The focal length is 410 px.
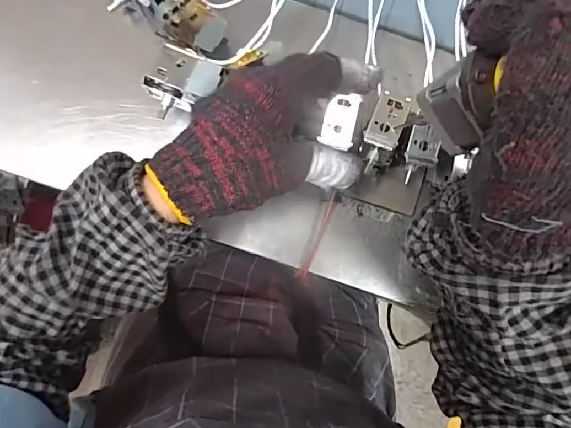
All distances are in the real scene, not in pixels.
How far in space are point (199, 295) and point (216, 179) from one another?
32.3cm

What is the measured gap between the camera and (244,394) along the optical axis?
1.050 feet

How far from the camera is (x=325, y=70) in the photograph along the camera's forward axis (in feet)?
0.851

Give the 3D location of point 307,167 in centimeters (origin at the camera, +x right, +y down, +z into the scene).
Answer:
(1.4, -3.0, 27.2)

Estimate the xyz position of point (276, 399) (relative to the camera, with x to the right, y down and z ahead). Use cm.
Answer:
(-0.7, 14.7, 33.0)

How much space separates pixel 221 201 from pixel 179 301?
0.305 metres

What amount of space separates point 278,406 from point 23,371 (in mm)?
176

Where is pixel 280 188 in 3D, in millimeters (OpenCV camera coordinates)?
(-3, -16, 265)

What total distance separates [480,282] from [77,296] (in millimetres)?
235

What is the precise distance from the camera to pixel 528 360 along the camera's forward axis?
0.255m

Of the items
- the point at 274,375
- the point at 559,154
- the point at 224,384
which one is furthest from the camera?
the point at 274,375

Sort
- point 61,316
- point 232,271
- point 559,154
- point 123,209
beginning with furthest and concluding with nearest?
1. point 232,271
2. point 61,316
3. point 123,209
4. point 559,154

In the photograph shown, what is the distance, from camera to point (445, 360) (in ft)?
1.029

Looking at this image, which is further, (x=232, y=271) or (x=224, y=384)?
(x=232, y=271)

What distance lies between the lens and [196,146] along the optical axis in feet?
0.818

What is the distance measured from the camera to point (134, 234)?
0.247m

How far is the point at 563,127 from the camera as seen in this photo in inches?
5.32

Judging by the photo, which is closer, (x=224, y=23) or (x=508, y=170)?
(x=508, y=170)

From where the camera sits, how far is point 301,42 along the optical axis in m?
0.388

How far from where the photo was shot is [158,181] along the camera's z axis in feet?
0.823

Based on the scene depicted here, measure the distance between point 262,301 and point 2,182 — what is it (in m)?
0.412

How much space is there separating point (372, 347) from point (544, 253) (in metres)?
0.384

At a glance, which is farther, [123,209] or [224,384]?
[224,384]
